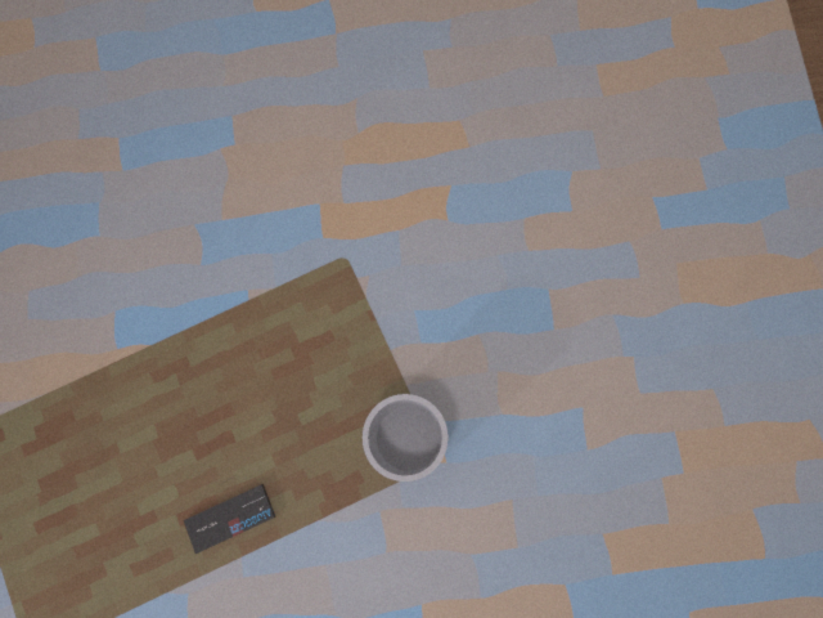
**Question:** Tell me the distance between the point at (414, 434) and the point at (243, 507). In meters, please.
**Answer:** 0.17

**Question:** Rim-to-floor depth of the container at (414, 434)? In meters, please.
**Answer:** 0.05

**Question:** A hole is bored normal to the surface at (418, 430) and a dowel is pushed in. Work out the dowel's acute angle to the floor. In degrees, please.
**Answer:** 90

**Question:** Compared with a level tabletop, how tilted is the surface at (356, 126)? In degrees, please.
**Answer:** 0

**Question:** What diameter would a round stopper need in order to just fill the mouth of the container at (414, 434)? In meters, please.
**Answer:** 0.06

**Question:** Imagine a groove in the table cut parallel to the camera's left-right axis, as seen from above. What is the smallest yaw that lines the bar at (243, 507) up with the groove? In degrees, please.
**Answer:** 24

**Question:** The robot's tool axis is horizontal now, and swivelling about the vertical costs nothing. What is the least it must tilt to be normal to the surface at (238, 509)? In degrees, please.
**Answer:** 90

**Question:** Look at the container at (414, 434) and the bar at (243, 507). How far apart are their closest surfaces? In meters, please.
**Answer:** 0.10

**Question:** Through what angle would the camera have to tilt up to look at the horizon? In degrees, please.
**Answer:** 78

